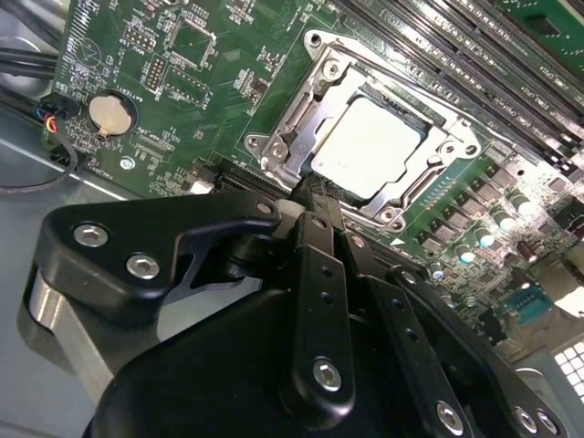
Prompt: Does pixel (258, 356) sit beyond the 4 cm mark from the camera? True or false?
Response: true

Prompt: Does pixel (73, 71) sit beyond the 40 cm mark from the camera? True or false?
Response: false

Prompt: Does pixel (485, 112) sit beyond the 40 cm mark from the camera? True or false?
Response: false

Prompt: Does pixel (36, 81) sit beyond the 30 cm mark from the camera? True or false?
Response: false

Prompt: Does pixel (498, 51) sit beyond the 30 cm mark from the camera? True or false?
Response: false

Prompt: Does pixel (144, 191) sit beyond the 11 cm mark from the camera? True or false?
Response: true

